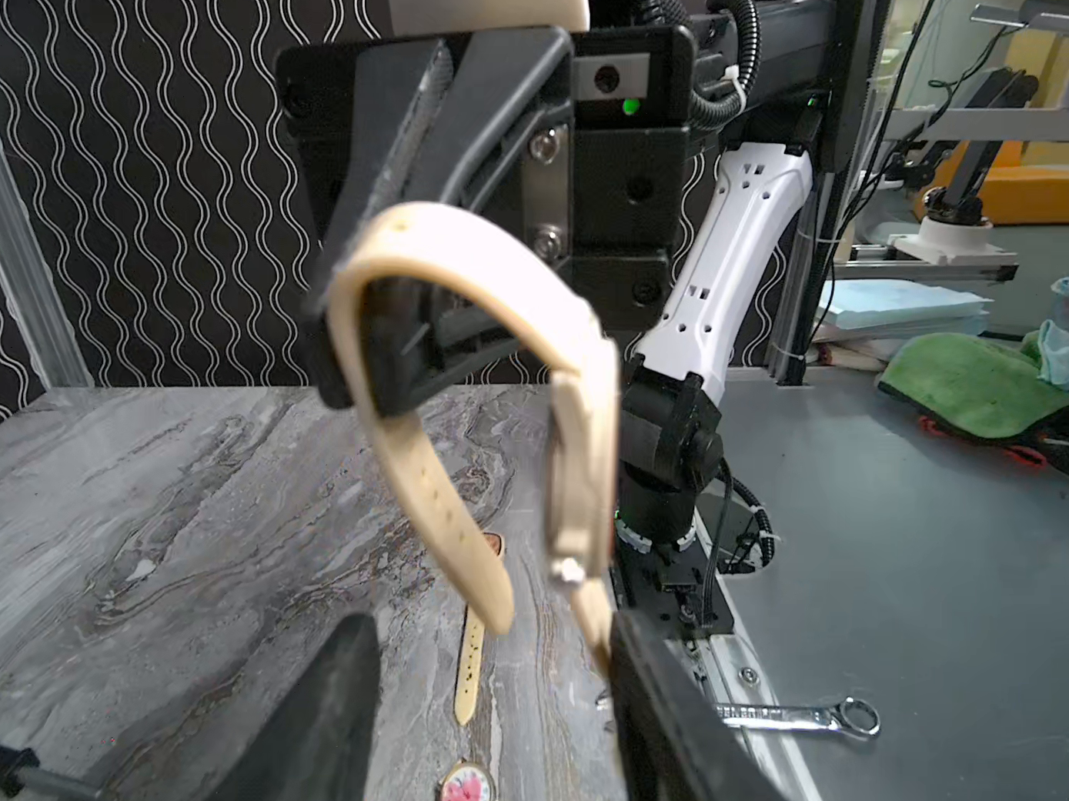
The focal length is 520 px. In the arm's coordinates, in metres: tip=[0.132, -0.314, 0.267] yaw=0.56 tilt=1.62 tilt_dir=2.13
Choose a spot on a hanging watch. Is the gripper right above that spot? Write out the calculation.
Hanging watch: at (581, 458)
Going straight down, the gripper lands at: (498, 643)
Error right in the image ≈ 0.010 m
Error up in the image ≈ -0.017 m, ignoring height (the point only appears above the landing spot because of the viewpoint)
Image right, in the arm's axes = (cos(yaw), sin(yaw)) = (cos(0.56), sin(0.56)) = (0.847, 0.531)
Image up, in the arm's axes = (-sin(yaw), cos(yaw)) = (-0.531, 0.847)
Move = error right × image right + error up × image up = 0.010 × (0.847, 0.531) + (-0.017) × (-0.531, 0.847) = (0.017, -0.009) m
Target = tip + move = (0.132, -0.314) + (0.017, -0.009) = (0.149, -0.323) m
Distance to move = √(0.017² + (-0.009)²) = 0.019 m
Lined up (within 0.02 m)? 0.019 < 0.02, so yes
